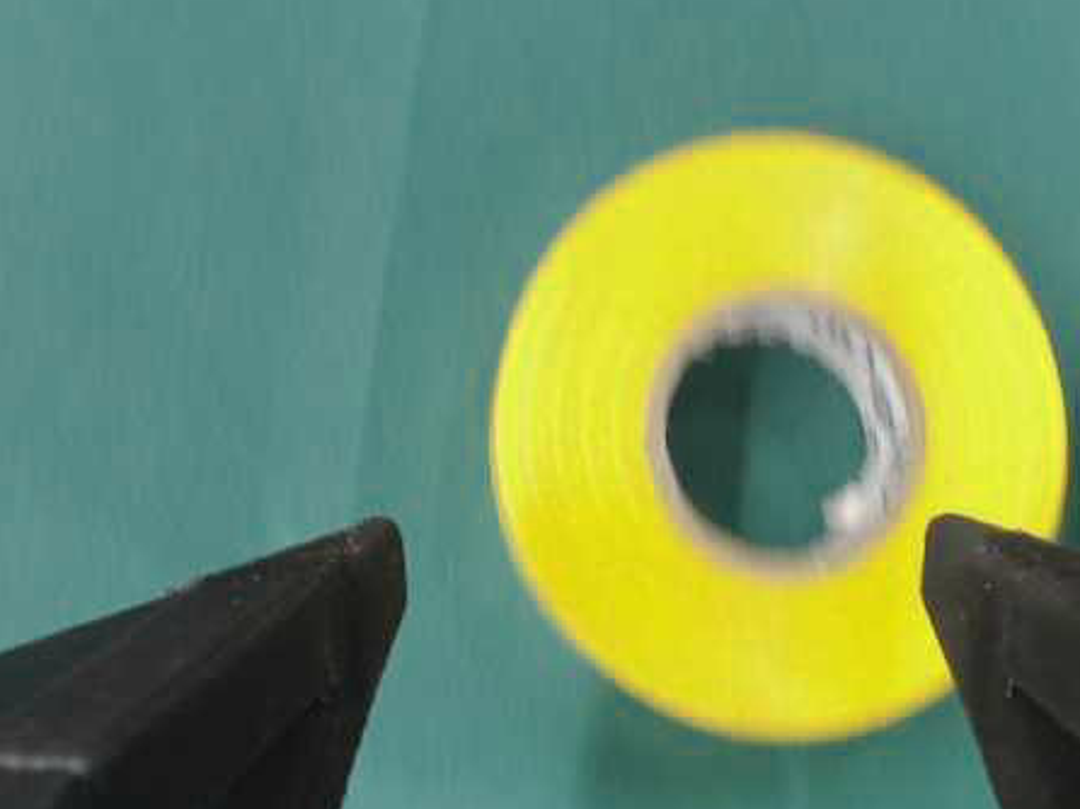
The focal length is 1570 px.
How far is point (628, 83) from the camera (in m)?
0.22
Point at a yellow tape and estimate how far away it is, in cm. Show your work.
Pixel: (747, 652)
Edge pixels: (608, 674), (938, 187)
Span in the image = √((938 − 608)² + (674 − 187)²) = 588 px
Physical span ≈ 7.7 cm
Depth = focal length × physical span / span in the image = 1570 × 7.7 / 588 = 20.6 cm
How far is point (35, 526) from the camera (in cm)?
21.0
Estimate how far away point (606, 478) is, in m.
0.20
